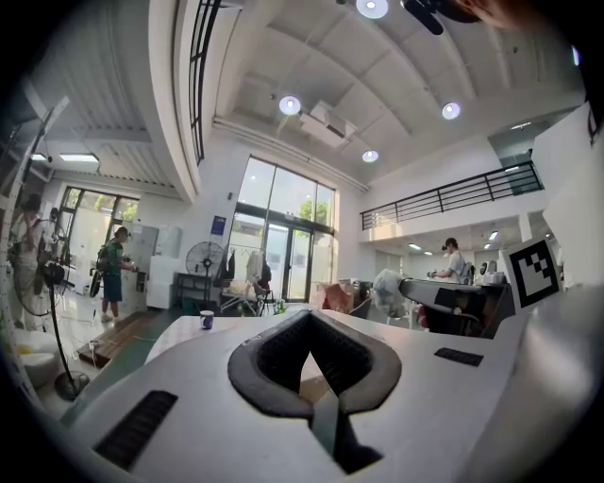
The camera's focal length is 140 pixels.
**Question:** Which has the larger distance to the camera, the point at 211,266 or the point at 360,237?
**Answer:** The point at 360,237.

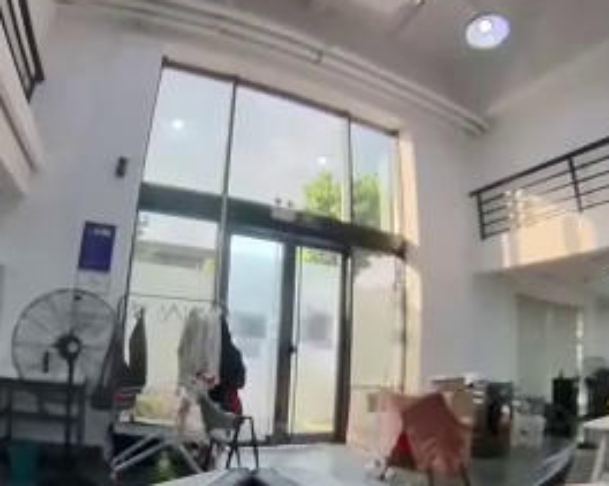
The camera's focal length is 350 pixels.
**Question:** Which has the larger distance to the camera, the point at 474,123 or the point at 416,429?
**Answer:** The point at 474,123.

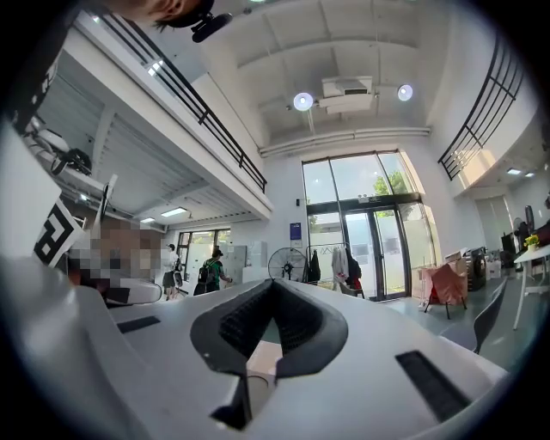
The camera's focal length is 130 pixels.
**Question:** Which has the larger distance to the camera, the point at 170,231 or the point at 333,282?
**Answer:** The point at 170,231.

